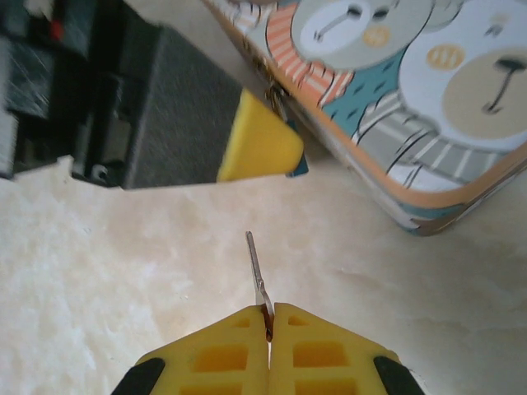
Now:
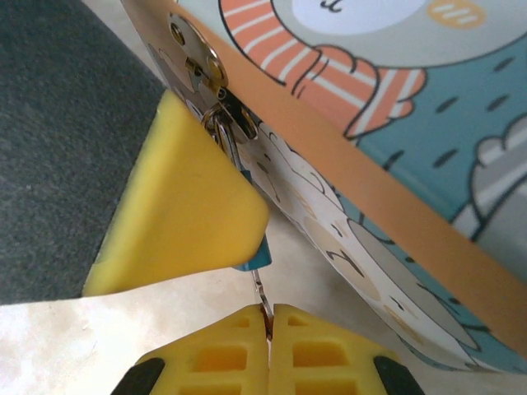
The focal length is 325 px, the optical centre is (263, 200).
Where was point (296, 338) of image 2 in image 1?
on the gripper
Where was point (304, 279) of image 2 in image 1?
[350, 177]
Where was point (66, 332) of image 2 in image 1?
[193, 228]
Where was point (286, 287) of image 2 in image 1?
[337, 184]
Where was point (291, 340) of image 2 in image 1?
on the gripper
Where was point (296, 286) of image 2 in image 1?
[344, 183]
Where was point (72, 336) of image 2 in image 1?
[198, 230]
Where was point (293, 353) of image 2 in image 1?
on the gripper
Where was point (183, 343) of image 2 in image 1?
on the gripper
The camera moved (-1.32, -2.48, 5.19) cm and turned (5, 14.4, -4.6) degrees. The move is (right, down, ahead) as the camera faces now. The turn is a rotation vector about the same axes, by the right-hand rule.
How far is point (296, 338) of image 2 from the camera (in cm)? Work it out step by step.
Same point in image 1: it moves with the camera, so can't triangulate
Estimated depth ~ 7.2 cm
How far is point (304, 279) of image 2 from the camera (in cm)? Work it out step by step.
Same point in image 1: (350, 177)
Lens distortion: small
Corrected for the turn = (350, 177) rotated by (-5, -14.4, 4.6) degrees = (267, 209)
Shift in y = 209 - 279 = -70 px
Pixels from centre = 209 - 200 = 9 px
Depth = (focal length * move down - pixels from centre * move ahead) / shift = (325 * (-2.48) - 9 * 5.19) / (-70) = (-806 - 46.71) / (-70) = -852.71 / (-70) = 12.2 cm
